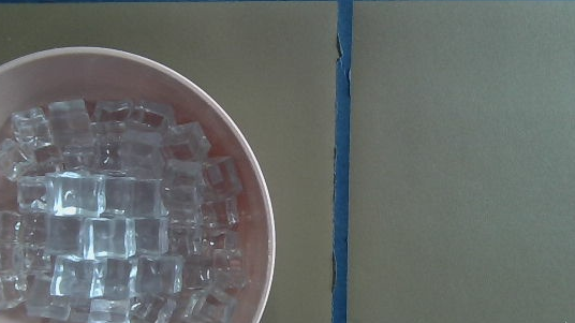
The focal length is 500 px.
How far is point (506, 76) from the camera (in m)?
0.338
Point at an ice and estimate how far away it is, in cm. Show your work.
Location: (5, 290)
Edges: (5, 275), (5, 309)
Size in pixels = 309 − 275 = 34 px
Real size ≈ 2.1 cm
Distance from the camera = focal length × real size ÷ size in pixels = 500 × 2.1 ÷ 34 = 30.9 cm
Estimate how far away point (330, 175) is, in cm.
34.6
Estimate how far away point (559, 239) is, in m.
0.338
